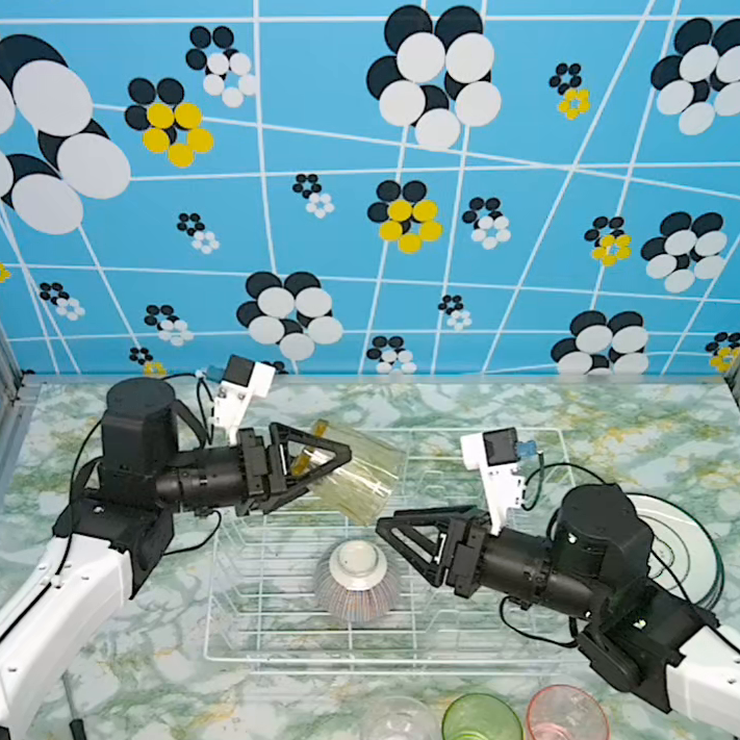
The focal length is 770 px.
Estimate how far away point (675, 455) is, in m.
1.130
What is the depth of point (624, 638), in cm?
59.2
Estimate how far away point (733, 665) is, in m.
0.543
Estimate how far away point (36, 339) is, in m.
1.211
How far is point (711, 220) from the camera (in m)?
1.043
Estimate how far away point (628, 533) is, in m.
0.575
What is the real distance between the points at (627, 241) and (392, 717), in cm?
72.2
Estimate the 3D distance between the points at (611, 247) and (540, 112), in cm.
23.8
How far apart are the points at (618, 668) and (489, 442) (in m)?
0.210
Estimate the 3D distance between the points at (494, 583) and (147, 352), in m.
0.765
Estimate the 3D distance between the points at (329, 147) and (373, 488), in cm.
49.9
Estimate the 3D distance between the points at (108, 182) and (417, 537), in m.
0.635
